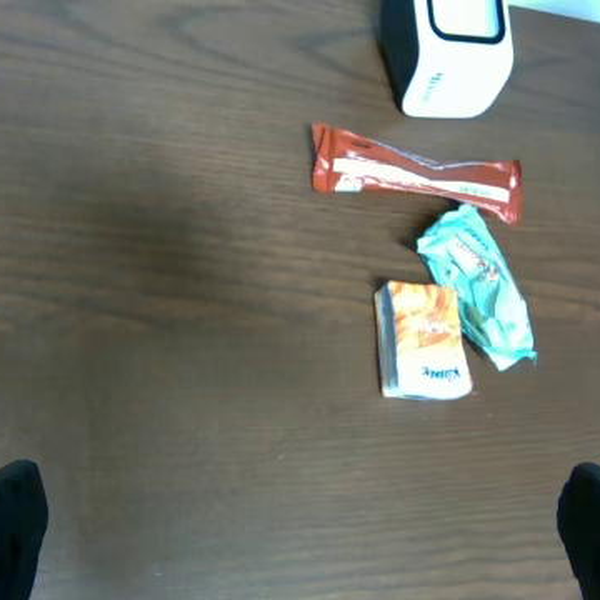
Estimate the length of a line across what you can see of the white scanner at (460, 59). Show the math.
True size ≈ 10.1 cm
Edge pixels: (385, 59), (512, 59)
Apparent size = 512 - 385 = 127 px
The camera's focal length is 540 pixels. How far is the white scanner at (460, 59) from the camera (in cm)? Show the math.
Distance = focal length · true size / apparent size = 540 · 10.1 / 127 = 42.9 cm
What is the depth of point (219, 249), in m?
0.358
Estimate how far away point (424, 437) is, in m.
0.350
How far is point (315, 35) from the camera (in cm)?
45.8
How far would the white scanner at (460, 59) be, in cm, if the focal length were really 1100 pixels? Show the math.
Distance = focal length · true size / apparent size = 1100 · 10.1 / 127 = 87.5 cm
